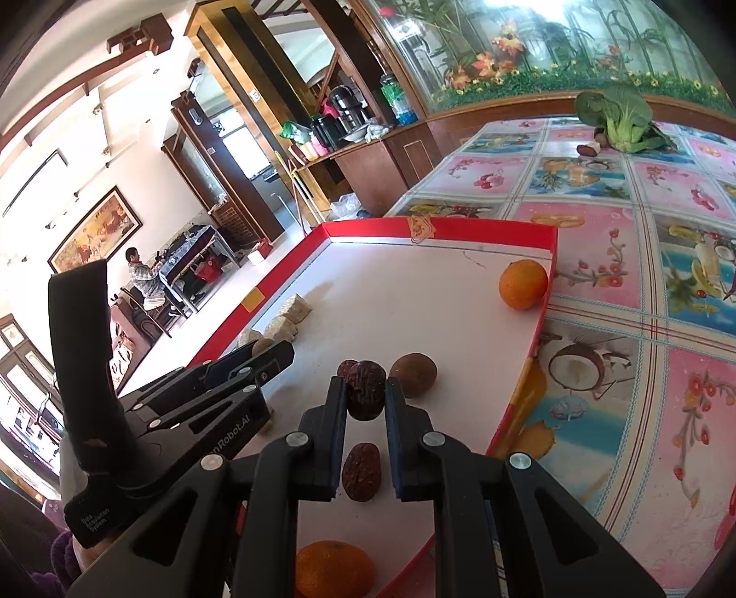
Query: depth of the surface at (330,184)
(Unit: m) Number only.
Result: 1.94
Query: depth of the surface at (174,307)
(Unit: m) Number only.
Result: 3.07
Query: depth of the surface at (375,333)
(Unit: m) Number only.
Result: 0.20
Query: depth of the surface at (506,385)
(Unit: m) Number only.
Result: 0.13
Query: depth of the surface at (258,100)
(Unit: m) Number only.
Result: 1.47
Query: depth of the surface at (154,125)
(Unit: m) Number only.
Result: 2.73
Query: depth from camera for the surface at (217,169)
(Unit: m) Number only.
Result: 2.81
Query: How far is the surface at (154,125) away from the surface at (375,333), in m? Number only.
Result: 5.02
